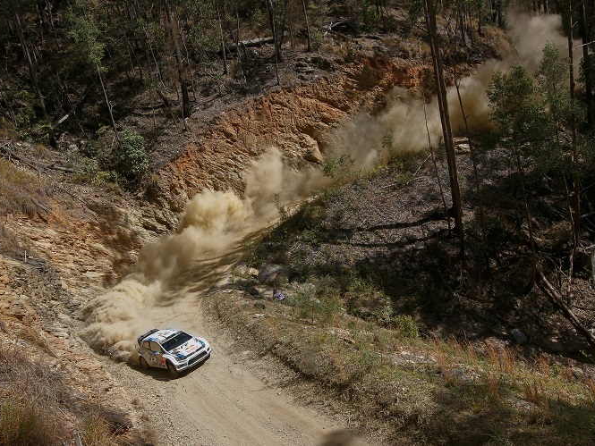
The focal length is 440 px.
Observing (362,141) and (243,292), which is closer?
(243,292)

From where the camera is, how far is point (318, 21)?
120 ft

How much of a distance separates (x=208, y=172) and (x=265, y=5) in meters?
20.5

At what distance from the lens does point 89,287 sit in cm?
2047

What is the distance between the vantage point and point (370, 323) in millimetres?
17998

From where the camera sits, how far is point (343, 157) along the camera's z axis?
28.6 metres

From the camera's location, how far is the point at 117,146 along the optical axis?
28.6m

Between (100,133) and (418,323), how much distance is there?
24481mm

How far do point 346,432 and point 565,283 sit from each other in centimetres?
1540

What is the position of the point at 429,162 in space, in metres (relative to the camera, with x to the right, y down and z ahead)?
(8.65, -3.98, 28.64)

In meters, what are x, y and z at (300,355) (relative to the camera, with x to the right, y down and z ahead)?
(0.08, 4.14, 13.66)

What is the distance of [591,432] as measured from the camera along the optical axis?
353 inches

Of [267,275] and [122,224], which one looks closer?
[267,275]

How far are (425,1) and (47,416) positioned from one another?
71.7ft

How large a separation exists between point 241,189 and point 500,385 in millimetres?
21652

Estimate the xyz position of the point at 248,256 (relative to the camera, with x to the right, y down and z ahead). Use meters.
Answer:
(-2.55, 1.76, 22.62)

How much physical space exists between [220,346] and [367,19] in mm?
29551

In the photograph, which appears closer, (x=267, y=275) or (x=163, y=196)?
(x=267, y=275)

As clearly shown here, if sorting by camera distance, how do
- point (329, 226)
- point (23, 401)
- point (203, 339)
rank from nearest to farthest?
point (23, 401) < point (203, 339) < point (329, 226)

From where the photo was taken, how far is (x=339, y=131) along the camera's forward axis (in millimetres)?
33563

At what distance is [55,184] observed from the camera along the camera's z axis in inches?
946

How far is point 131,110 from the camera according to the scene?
104ft

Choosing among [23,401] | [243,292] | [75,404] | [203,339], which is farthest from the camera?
[243,292]
